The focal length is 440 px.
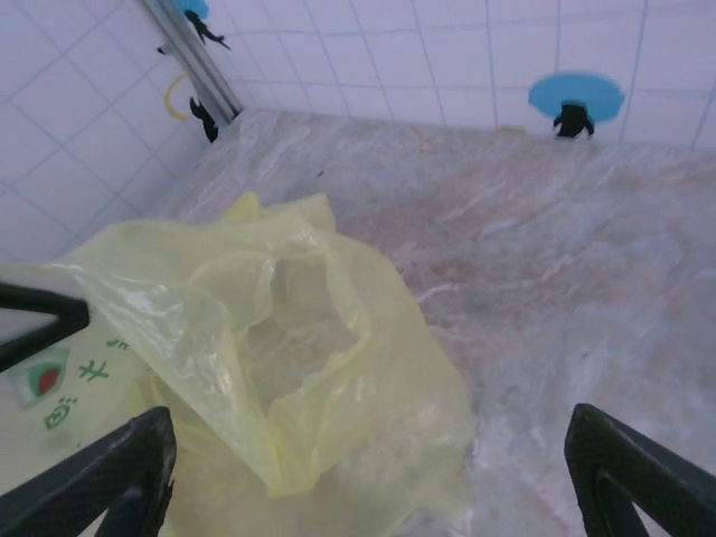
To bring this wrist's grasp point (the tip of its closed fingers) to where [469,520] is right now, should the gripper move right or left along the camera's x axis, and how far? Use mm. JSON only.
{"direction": "right", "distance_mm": 68}

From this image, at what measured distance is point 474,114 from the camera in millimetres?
510

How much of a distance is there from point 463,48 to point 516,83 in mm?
65

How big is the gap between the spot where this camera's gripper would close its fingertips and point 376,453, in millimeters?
256

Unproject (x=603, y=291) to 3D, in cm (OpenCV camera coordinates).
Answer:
(18.8, 1.7, 33.8)

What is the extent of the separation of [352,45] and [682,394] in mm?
480

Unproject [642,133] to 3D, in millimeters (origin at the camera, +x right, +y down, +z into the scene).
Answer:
(272, -131, 420)

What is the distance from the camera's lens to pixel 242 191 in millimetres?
595

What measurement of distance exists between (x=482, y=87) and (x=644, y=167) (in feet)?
0.60

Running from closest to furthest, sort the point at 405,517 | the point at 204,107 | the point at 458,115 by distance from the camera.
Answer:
the point at 405,517 → the point at 458,115 → the point at 204,107

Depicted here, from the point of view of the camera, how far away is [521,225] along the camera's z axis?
401mm

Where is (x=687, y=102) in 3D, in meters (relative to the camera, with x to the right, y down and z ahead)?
(0.282, -0.145, 0.375)

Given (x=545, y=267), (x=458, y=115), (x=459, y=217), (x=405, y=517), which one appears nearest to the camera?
(x=405, y=517)

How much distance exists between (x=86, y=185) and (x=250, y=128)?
25.5 cm

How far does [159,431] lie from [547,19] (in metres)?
0.44

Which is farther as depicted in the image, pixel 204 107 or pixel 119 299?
pixel 204 107

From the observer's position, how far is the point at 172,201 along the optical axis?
2.120 feet

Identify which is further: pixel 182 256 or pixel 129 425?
pixel 182 256

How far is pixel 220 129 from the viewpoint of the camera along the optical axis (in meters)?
0.79

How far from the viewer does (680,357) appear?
0.29 metres

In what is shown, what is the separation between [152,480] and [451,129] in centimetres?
49.8

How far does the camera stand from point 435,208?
451mm

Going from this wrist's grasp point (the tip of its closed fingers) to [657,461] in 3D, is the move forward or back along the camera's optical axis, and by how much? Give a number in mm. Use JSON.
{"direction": "back", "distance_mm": 28}

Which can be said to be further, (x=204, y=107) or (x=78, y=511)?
(x=204, y=107)

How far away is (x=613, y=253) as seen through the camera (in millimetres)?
354

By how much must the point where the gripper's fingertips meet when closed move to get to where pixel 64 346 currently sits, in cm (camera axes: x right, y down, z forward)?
(-17.2, 0.9, 15.2)

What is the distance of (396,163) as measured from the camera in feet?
1.69
